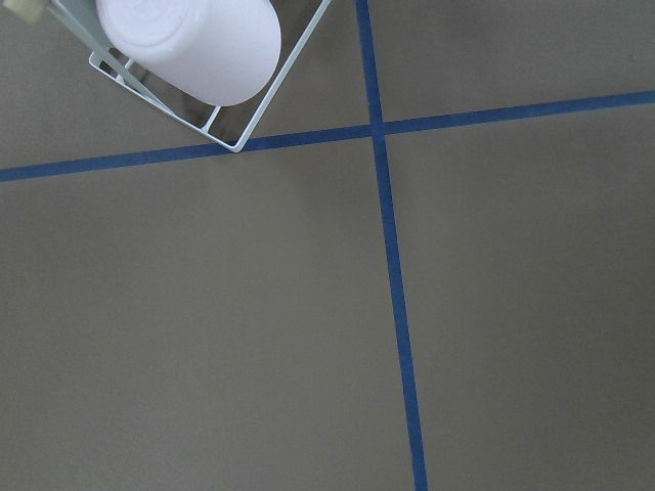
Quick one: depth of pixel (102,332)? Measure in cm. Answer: 37.1 cm
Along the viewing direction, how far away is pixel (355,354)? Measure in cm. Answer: 36.9 cm
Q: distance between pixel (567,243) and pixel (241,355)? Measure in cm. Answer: 26.8 cm
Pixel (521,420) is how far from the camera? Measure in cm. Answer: 36.7 cm
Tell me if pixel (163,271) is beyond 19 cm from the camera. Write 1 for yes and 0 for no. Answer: 1
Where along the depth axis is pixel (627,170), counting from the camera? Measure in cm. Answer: 37.0 cm
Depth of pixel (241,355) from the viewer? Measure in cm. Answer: 37.0 cm
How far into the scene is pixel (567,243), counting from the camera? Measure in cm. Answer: 37.0 cm
